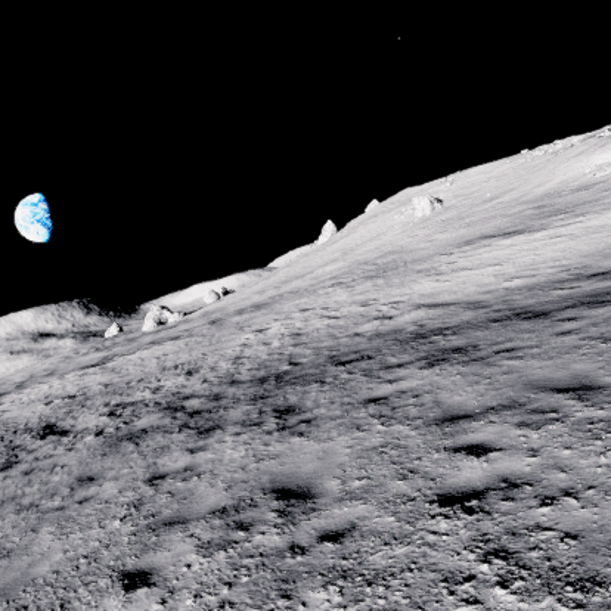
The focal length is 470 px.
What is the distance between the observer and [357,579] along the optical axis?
394 cm

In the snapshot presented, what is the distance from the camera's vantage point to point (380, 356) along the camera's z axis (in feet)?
39.9

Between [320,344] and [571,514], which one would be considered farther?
[320,344]

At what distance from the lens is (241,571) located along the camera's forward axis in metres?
4.70

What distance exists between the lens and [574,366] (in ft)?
22.9

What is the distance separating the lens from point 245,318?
34771 millimetres

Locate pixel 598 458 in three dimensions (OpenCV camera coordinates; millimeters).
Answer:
(2984, 1560, 4383)

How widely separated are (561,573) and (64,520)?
7.66m

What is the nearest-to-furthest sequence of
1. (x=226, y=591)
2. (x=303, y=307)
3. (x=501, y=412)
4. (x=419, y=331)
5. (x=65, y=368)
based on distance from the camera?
(x=226, y=591) → (x=501, y=412) → (x=419, y=331) → (x=303, y=307) → (x=65, y=368)

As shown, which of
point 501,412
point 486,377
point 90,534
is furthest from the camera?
point 486,377

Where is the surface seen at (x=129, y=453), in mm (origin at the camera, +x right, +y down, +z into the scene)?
(-3830, 3327, 10810)

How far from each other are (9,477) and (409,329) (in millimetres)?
11191

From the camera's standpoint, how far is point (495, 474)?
4.77 metres

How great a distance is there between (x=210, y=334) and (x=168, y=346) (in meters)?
3.77

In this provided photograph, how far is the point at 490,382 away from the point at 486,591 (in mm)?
4677

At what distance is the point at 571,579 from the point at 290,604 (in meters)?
2.31

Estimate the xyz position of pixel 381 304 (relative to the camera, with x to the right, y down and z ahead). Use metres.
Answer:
(3.46, 0.03, 20.76)

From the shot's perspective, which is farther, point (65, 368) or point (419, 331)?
point (65, 368)

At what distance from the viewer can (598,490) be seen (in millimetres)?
3905

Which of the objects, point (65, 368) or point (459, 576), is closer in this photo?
point (459, 576)

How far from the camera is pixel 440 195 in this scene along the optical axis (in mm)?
57855

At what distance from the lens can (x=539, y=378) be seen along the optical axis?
275 inches

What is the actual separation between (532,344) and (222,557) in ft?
22.4
